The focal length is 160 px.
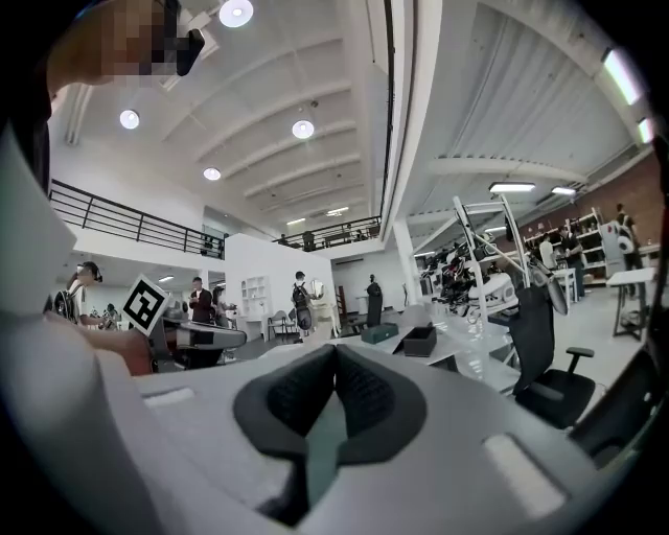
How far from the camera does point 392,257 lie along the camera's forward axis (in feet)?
19.84

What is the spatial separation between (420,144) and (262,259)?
4.82m

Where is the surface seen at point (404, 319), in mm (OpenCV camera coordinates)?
(864, 654, 1818)

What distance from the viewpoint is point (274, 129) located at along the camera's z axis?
150.67 inches

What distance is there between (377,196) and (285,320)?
607.8cm

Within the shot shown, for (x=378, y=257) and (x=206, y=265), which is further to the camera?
(x=378, y=257)

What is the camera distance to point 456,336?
1.48 metres

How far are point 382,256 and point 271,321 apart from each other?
4.62 metres

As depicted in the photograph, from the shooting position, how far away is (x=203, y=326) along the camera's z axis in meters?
0.19

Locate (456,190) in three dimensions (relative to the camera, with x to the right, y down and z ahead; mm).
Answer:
(2438, -1528, 2518)

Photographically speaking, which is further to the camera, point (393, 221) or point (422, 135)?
point (393, 221)

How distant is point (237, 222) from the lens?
22.391 ft

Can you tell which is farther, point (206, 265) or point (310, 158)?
point (310, 158)

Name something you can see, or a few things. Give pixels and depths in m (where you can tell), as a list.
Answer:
- green box (377, 332): 1.008 m
- black box (420, 340)

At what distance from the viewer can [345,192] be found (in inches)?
296.84

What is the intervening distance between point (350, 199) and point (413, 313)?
24.864 feet

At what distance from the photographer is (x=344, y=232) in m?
6.01

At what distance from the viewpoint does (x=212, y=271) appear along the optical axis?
4.66 meters
